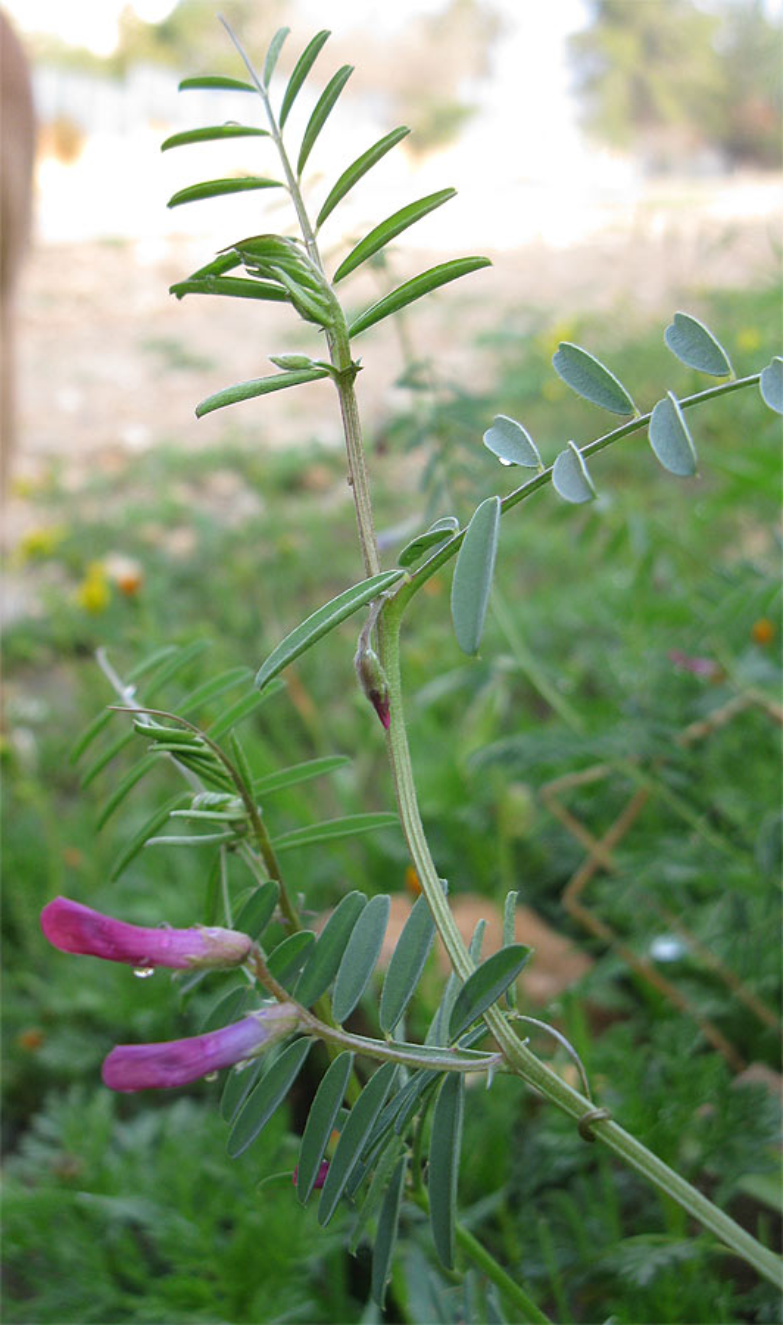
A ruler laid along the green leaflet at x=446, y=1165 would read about 15 mm.
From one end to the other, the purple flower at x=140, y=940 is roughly 16 mm.
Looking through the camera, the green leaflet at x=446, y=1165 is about 137 mm away.
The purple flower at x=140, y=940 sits 136 mm from the camera.
